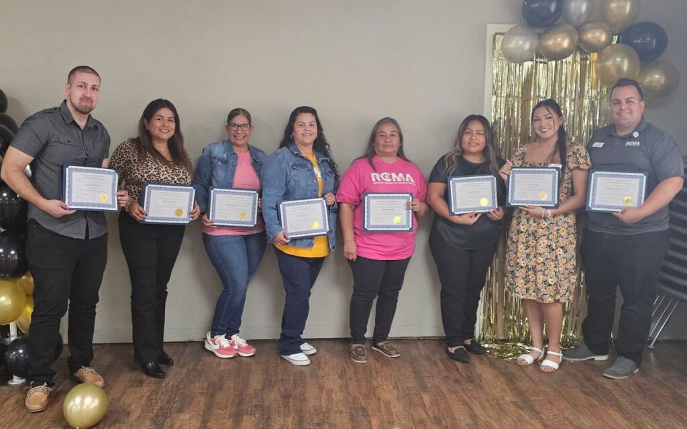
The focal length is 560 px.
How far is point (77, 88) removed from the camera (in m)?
2.63

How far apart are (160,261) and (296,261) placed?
764 mm

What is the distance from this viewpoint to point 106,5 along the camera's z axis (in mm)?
3455

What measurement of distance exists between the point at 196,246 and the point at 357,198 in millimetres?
1123

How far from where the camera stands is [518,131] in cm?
371

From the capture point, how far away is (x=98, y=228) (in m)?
2.79

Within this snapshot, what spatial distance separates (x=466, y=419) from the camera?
8.75 feet

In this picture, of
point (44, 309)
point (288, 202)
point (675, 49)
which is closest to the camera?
point (44, 309)

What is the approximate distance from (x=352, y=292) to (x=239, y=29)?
6.08 ft

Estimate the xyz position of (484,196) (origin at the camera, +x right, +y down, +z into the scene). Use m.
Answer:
(0.84, -0.11, 3.34)

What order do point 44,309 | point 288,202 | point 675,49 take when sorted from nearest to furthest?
point 44,309
point 288,202
point 675,49

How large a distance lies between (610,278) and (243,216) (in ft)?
7.26

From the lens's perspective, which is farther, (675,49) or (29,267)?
(675,49)

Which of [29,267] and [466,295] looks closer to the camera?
[29,267]

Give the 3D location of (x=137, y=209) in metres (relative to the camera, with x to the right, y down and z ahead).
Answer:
(-1.06, -0.03, 2.88)

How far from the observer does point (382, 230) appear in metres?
3.32

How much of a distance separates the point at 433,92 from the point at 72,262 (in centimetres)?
239

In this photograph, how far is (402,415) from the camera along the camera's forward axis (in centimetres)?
270

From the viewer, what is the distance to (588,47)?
11.5 feet

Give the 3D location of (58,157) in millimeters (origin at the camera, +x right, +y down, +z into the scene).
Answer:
(-1347, -271, 2639)

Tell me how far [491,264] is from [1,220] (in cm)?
289

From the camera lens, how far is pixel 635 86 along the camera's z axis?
315 centimetres

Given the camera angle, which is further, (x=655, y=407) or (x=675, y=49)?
(x=675, y=49)
